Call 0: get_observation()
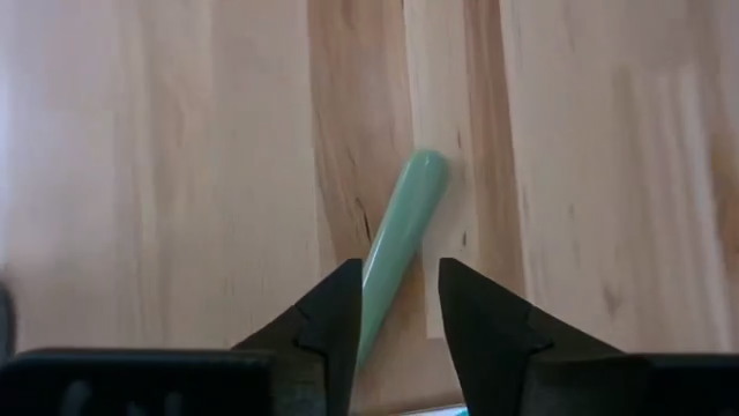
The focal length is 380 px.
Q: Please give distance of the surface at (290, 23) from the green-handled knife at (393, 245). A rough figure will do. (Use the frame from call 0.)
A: 0.11 m.
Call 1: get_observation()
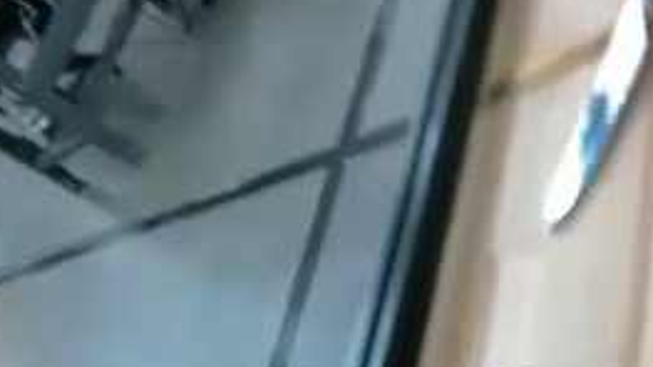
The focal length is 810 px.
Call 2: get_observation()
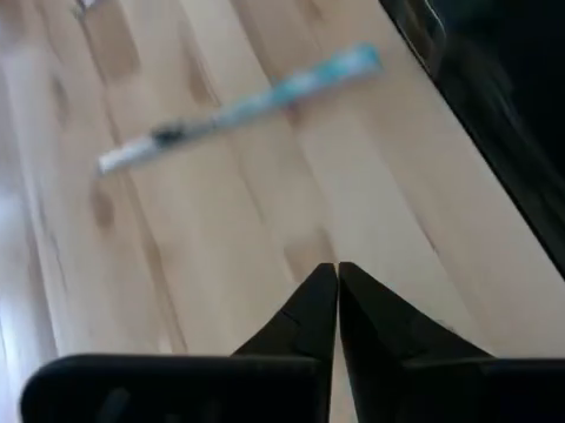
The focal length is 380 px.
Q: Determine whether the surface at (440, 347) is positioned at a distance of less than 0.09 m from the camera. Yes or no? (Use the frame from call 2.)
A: Yes.
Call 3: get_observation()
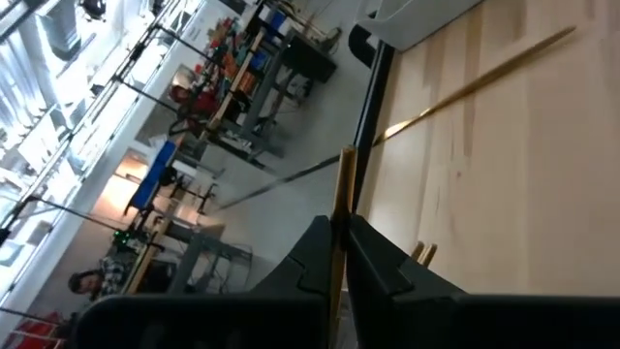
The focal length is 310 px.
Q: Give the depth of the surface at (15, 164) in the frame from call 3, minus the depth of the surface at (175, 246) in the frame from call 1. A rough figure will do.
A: 0.75 m.
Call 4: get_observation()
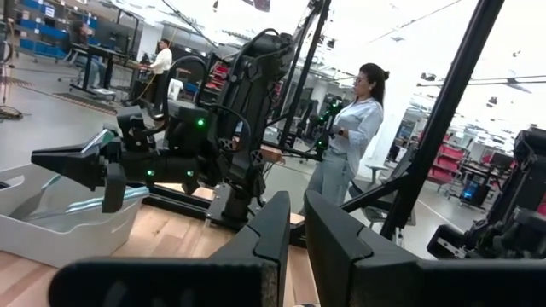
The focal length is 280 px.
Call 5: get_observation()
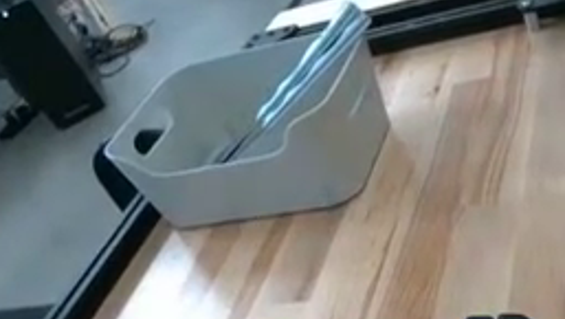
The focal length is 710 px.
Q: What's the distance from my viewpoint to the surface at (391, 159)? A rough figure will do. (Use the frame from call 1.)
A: 2.10 m.
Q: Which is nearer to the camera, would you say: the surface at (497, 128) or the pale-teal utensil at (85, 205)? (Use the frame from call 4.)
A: The pale-teal utensil at (85, 205).
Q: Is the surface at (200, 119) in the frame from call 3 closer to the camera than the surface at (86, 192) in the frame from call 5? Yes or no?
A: No.
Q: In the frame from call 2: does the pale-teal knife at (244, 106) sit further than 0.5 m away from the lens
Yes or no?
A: No.
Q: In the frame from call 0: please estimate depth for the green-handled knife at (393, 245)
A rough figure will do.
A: 0.16 m.
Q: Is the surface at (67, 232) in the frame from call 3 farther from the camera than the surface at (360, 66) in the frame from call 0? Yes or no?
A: Yes.
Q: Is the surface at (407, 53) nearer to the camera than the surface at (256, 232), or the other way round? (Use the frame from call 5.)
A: The surface at (256, 232).
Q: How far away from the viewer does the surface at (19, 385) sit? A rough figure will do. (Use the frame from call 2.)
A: 0.28 m.
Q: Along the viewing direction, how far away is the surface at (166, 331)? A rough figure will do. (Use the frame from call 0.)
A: 0.15 m.
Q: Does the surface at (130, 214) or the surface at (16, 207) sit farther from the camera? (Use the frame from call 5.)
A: The surface at (16, 207).
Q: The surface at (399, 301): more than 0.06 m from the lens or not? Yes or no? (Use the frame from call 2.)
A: Yes.
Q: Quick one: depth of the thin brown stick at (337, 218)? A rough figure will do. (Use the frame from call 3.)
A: 0.10 m.
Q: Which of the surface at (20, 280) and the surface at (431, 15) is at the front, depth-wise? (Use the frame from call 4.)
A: The surface at (20, 280).
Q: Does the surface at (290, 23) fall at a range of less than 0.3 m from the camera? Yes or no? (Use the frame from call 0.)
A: Yes.
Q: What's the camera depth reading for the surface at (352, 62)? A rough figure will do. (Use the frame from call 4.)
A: 4.37 m.
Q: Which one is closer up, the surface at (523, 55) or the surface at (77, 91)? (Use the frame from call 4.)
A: The surface at (523, 55).
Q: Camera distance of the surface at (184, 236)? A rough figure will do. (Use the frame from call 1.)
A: 2.81 m.
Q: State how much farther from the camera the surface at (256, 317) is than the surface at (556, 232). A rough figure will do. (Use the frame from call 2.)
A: 0.04 m.
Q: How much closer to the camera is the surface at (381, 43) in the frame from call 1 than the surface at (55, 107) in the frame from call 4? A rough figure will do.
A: 1.50 m.
